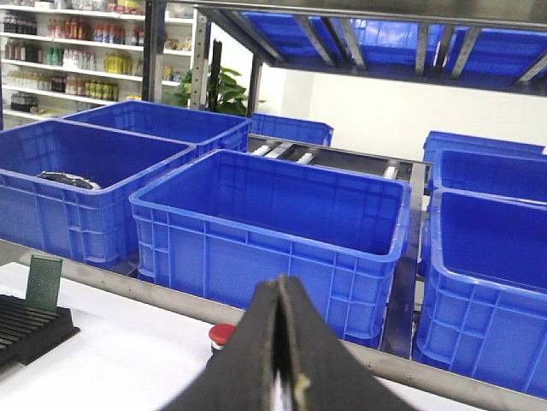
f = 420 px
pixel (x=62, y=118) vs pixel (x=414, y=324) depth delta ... 43.4 centimetres
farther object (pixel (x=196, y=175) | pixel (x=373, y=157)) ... pixel (x=373, y=157)
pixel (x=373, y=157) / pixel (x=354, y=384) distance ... 146.6 centimetres
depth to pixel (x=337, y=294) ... 59.8 centimetres
